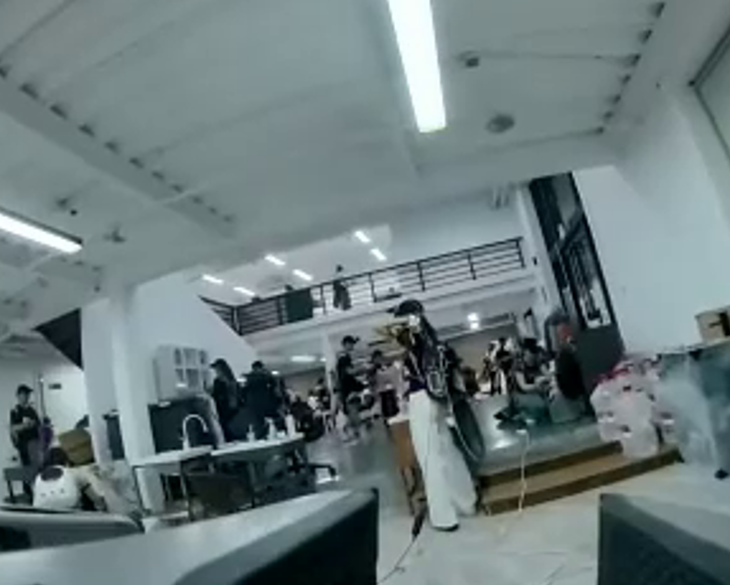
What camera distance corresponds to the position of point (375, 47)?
2044 mm

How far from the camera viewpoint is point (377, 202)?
11.448 feet

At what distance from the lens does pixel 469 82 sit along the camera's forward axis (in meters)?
2.38

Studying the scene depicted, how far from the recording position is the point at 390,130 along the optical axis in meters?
2.54

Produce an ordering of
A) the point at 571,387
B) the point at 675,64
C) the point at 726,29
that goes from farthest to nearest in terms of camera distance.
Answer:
the point at 571,387 → the point at 675,64 → the point at 726,29

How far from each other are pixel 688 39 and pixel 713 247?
136.6 centimetres

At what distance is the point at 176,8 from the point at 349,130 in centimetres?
141.6

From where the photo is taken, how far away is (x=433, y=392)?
2.45 metres

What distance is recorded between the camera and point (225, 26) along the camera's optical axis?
1805mm

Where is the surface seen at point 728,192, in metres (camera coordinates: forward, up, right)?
(1.676, 0.699, 2.219)

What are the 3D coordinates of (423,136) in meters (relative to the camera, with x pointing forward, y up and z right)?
(2.931, 1.241, 0.416)

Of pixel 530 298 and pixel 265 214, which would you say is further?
pixel 530 298

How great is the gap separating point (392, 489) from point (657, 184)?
335.2 centimetres

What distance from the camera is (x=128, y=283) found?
13.723 feet

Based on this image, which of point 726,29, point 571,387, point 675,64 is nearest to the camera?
point 726,29

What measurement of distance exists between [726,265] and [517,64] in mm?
1942

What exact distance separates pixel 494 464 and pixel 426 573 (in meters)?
1.22

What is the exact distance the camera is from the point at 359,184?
352.5cm

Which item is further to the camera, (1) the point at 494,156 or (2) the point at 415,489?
(1) the point at 494,156

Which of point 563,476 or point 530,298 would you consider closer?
point 563,476

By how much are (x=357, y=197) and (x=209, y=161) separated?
1.28m

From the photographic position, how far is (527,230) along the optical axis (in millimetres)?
4370

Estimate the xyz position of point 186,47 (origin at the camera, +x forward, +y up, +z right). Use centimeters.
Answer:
(188.1, 126.3, -99.6)
